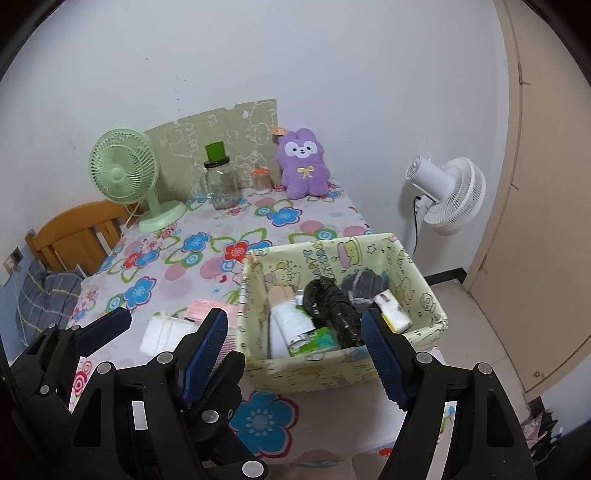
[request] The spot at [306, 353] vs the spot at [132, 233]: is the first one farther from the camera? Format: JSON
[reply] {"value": false}
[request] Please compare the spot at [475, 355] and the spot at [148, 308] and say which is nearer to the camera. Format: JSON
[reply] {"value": "spot at [148, 308]"}
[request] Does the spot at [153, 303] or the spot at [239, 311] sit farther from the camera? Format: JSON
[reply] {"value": "spot at [153, 303]"}
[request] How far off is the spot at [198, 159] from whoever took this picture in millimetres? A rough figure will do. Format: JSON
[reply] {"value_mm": 652}
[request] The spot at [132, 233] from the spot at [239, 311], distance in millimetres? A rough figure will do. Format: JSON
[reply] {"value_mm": 613}
